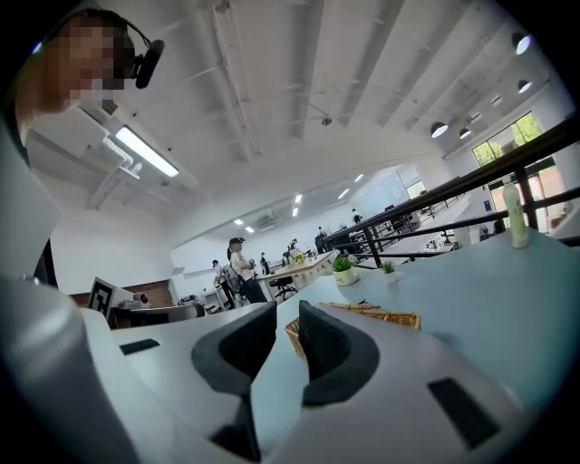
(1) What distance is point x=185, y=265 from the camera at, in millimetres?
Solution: 2972 millimetres
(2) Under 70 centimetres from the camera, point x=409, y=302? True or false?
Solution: true
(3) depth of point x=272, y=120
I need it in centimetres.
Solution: 225.5 centimetres
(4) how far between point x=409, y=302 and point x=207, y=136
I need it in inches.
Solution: 122.1 inches
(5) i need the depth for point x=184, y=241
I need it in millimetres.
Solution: 2638 millimetres
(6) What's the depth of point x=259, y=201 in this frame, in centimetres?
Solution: 280.1 centimetres
